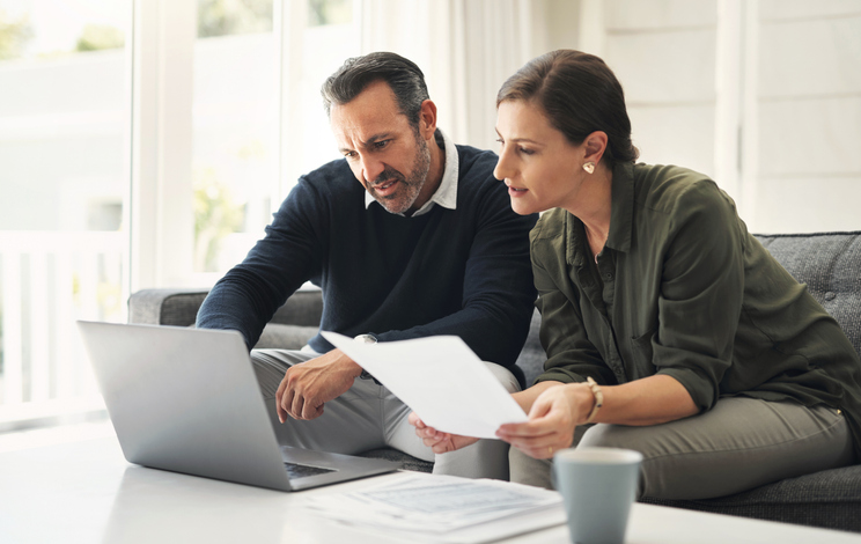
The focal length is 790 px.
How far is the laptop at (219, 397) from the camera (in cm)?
95.9
